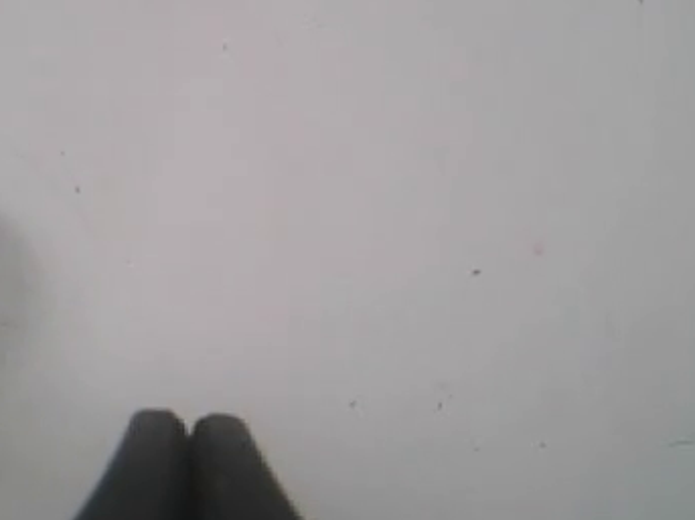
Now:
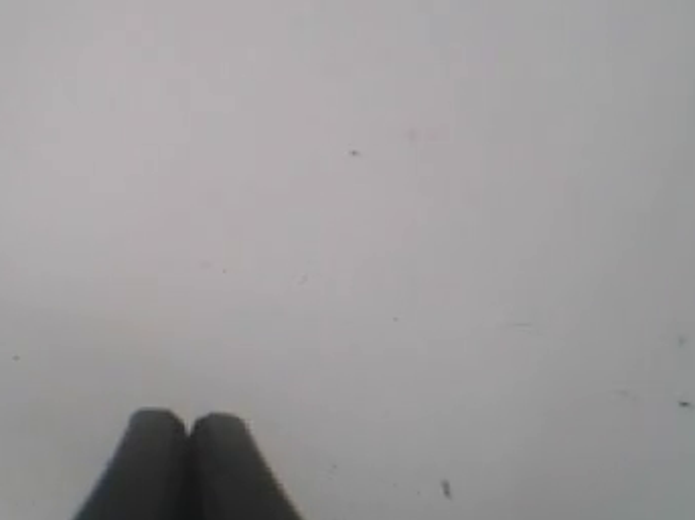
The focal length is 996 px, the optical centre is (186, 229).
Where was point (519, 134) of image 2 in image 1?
[655, 232]
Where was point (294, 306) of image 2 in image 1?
[432, 433]
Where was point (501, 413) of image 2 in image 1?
out of view
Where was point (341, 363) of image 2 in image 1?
[489, 491]
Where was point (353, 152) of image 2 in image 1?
[477, 267]
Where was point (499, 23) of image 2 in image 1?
[618, 119]
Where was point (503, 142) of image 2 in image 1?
[638, 242]
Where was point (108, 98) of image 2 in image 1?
[219, 235]
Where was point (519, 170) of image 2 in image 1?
[660, 271]
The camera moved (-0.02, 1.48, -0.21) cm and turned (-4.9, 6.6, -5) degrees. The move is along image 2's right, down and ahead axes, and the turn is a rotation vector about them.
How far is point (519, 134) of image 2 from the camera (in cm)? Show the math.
Match in image 1: (655, 232)
Lens distortion: small
Without the rotation = (655, 232) rotated by (4.9, -6.6, 5) degrees = (524, 183)
Shift in y = 183 - 134 = 49 px
Pixels from centre = 183 - 229 = -46 px
Depth = (focal length * move down - pixels from centre * move ahead) / shift = (996 * 1.48 - (-46) * (-0.21)) / 49 = (1474.08 - 9.66) / 49 = 1464.42 / 49 = 29.9 cm
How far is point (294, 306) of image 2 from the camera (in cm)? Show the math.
Match in image 1: (432, 433)
Lens distortion: small
Without the rotation = (432, 433) rotated by (4.9, -6.6, 5) degrees = (296, 357)
Shift in y = 357 - 306 = 51 px
Pixels from centre = 357 - 229 = 128 px
Depth = (focal length * move down - pixels from centre * move ahead) / shift = (996 * 1.48 - 128 * (-0.21)) / 51 = (1474.08 - (-26.88)) / 51 = 1500.96 / 51 = 29.4 cm
